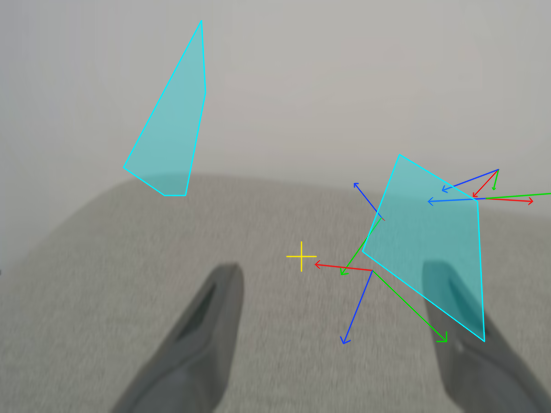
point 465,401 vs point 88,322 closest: point 465,401
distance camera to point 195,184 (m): 0.491
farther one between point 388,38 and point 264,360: point 388,38
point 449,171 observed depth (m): 0.618
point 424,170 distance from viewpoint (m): 0.623
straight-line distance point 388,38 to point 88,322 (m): 0.458
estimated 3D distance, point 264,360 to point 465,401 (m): 0.213
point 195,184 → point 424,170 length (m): 0.326
